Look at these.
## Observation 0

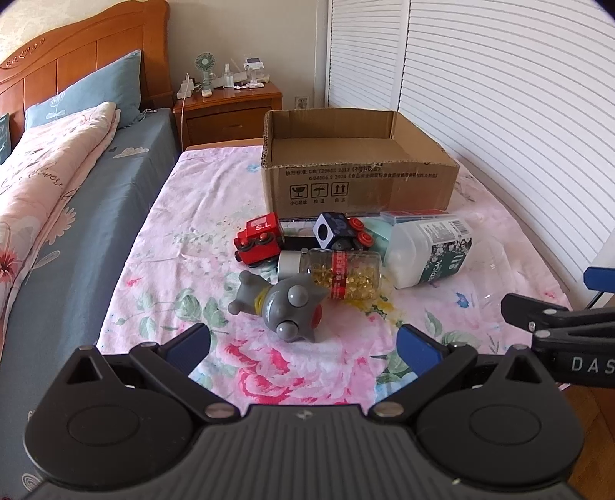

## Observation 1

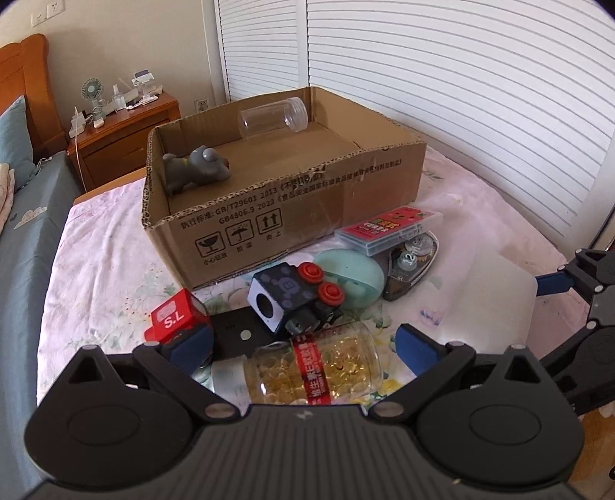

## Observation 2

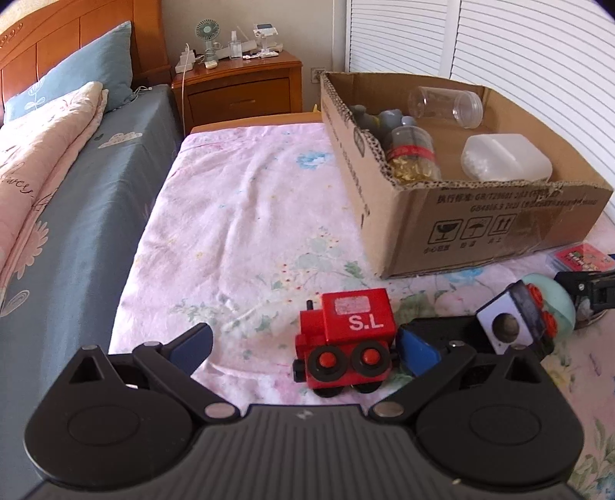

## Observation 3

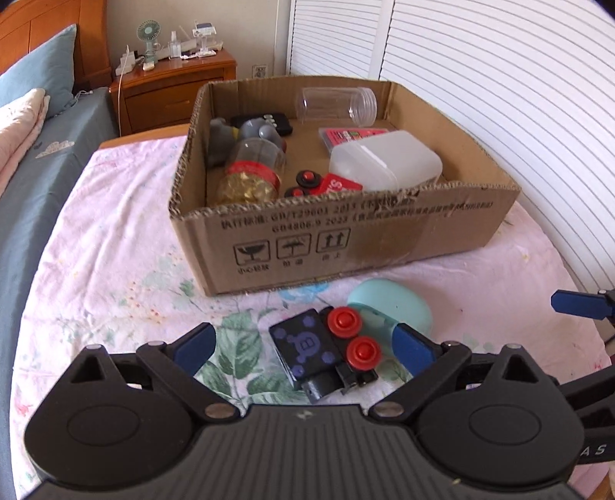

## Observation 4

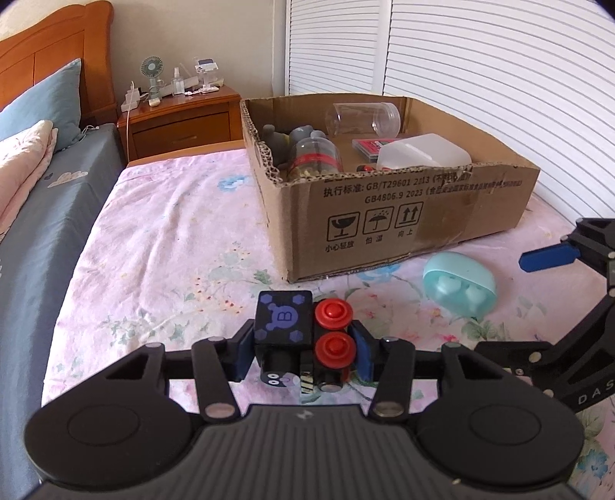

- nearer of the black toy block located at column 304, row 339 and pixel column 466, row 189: The black toy block located at column 304, row 339.
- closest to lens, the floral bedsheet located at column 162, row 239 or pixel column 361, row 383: Pixel column 361, row 383.
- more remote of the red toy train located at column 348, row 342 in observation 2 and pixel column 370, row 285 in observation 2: Pixel column 370, row 285 in observation 2.
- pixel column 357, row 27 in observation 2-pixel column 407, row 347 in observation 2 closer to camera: Pixel column 407, row 347 in observation 2.
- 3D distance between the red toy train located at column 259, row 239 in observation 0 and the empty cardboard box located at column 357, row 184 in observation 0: 5.2 inches.
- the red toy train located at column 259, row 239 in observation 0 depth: 11.5 inches.
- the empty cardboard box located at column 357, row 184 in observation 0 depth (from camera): 12.9 inches.
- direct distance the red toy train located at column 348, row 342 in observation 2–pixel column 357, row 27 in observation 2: 55.3 inches.
